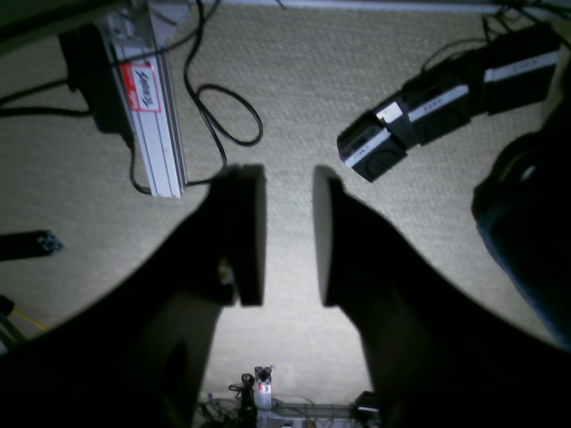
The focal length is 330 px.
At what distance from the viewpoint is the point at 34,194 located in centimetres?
75.4

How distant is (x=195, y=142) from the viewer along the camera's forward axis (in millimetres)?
663

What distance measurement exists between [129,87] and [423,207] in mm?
644

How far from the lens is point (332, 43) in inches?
21.79

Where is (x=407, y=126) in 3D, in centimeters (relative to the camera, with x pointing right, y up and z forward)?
(22.1, 15.8, 59.0)

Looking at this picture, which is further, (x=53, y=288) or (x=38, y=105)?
(x=53, y=288)

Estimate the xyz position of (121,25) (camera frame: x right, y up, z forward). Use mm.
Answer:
(-224, 258, 445)

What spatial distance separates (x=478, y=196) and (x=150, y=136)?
633 millimetres

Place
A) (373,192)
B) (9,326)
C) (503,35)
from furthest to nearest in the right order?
(9,326)
(373,192)
(503,35)

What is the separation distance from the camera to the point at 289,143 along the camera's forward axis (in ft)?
2.182

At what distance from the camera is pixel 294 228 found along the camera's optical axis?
808 millimetres

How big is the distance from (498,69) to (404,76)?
0.477 feet

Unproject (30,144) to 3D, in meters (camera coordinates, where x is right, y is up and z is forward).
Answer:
(-0.529, 0.145, 0.678)

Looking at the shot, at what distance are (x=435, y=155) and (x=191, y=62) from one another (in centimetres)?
50.4

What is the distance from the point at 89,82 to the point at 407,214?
2.237 ft

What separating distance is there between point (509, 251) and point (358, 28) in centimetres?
45.3

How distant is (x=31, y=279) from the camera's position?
36.63 inches

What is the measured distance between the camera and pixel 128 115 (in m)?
0.560

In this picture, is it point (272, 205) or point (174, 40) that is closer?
point (174, 40)

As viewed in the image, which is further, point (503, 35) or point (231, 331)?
point (231, 331)

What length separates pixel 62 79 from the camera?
0.616 meters

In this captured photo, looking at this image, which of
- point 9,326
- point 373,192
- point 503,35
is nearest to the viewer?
point 503,35

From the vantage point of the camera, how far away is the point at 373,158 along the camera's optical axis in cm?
63.3
